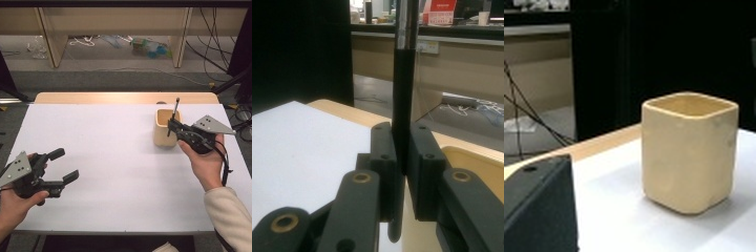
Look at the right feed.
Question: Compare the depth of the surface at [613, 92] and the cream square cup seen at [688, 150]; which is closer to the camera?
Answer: the cream square cup seen at [688, 150]

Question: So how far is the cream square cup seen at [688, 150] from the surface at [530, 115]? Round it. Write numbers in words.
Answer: one hundred fifty-nine centimetres

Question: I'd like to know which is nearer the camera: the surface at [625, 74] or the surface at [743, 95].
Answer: the surface at [743, 95]

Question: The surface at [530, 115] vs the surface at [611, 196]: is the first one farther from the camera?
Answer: yes

